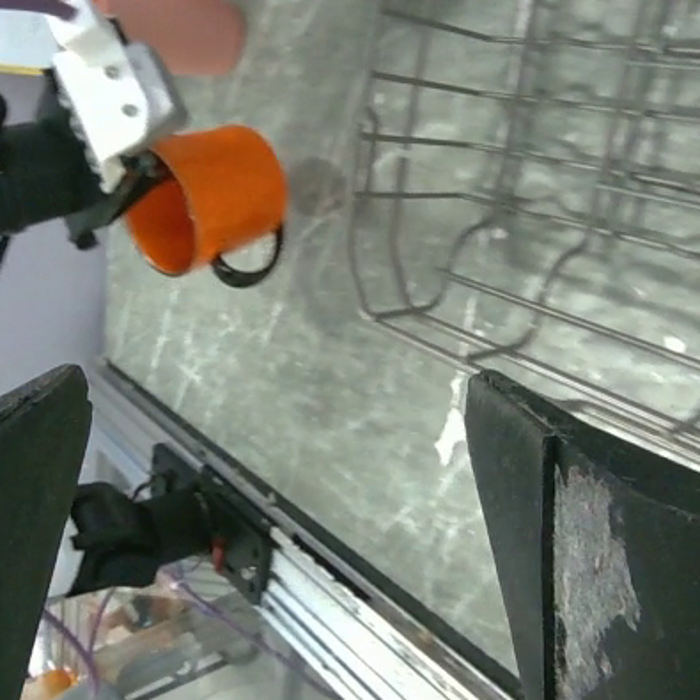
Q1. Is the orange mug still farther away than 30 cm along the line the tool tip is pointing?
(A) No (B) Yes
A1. A

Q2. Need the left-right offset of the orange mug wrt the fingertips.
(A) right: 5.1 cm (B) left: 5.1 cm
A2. B

